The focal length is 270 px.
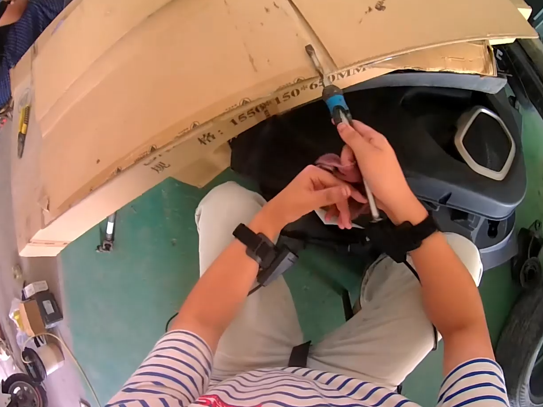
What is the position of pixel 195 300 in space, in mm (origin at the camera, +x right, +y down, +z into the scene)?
(-106, 133, 352)

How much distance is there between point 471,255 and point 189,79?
0.522 metres

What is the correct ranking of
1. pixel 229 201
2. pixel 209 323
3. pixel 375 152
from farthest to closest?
pixel 229 201 > pixel 209 323 > pixel 375 152

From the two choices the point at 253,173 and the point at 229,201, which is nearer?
the point at 229,201

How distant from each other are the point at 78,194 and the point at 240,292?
1.270 feet

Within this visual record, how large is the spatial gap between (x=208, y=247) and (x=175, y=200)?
0.600 metres

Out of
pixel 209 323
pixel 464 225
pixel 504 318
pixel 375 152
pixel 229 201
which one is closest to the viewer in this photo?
pixel 375 152

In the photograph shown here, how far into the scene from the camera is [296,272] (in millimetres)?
853

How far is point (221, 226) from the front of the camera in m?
0.430

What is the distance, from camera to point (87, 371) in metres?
0.986

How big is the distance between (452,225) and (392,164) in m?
0.488

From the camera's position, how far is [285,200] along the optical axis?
36.3 cm

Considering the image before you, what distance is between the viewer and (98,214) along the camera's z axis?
2.022 feet

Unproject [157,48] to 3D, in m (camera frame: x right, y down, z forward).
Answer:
(-0.209, -0.299, 0.423)

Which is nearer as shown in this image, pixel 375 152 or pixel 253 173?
pixel 375 152

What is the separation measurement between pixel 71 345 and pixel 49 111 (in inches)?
47.93

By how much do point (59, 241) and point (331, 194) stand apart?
78.4 cm

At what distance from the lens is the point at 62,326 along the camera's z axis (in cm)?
102.5

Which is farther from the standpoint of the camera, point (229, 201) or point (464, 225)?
point (464, 225)

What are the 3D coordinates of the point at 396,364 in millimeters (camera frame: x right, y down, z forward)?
(197, 244, 336)

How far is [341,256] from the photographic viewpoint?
30.16 inches

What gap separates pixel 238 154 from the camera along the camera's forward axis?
2.163ft

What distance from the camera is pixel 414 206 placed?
0.944 ft
